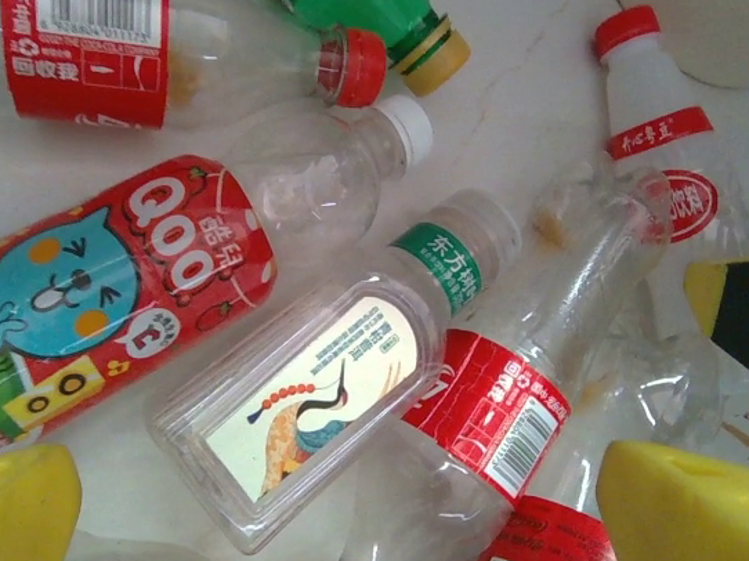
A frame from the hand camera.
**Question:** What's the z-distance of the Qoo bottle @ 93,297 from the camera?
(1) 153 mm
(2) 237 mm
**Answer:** (1) 153 mm

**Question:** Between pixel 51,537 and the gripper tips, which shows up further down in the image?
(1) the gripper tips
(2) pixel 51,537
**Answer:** (2) pixel 51,537

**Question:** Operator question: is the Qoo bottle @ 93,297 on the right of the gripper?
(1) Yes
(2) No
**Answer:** (2) No

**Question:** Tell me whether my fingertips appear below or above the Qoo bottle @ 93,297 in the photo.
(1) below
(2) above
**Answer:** (1) below

